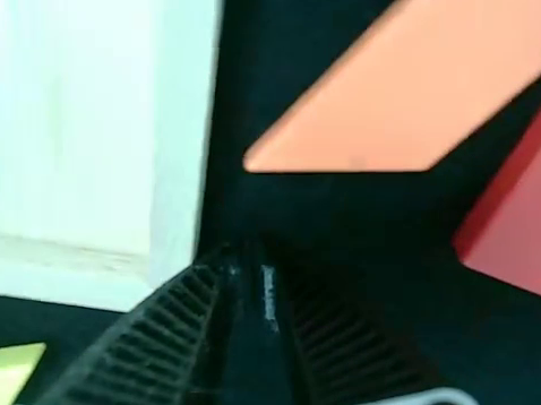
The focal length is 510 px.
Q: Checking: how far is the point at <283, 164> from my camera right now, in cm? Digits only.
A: 10.4
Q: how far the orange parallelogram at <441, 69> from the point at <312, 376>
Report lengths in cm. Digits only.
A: 5.9
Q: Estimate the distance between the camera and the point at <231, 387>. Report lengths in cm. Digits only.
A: 14.4
